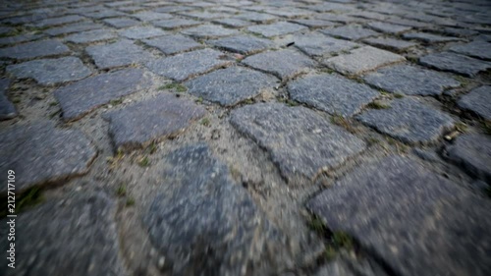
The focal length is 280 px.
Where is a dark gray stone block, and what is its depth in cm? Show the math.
Pixel: (297, 138)
Opposite edges: (231, 115), (352, 156)
Size in pixels = sqrt((352 - 231)**2 + (156 - 115)**2) = 128 px
Actual size ~ 16.0 cm
Depth = focal length * actual size / size in pixels = 280 * 16.0 / 128 = 35.0 cm
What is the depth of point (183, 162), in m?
0.320
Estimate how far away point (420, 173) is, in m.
0.303
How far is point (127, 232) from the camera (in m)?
0.253
